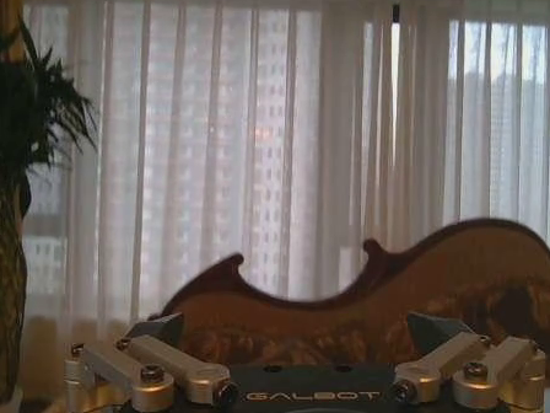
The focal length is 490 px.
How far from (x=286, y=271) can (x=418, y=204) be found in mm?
806

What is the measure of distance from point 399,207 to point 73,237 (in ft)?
5.76

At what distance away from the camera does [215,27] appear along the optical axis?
259.2cm

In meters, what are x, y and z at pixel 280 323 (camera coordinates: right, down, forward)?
(0.020, 0.449, 1.848)

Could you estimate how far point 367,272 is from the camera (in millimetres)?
2000

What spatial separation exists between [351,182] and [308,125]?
0.38m

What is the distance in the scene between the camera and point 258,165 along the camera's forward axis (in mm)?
2585

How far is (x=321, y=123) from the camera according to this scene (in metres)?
2.61

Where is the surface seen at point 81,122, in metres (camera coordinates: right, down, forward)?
(-0.828, -0.360, 2.059)

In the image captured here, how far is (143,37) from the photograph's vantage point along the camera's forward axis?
256.7 centimetres

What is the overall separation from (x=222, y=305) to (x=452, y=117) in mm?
1679

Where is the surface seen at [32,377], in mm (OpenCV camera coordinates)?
(-1284, 907, 2523)

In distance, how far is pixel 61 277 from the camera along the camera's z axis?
2.54 m

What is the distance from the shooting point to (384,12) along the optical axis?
266.0 centimetres

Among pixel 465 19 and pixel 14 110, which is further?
pixel 465 19

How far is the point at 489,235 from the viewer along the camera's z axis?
198.9 cm

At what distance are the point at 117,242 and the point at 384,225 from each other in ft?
4.70

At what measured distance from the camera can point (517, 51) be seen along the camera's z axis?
2.71 m

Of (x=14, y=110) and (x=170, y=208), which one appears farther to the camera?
(x=170, y=208)

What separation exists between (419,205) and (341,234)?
18.07 inches

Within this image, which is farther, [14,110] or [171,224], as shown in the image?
[171,224]
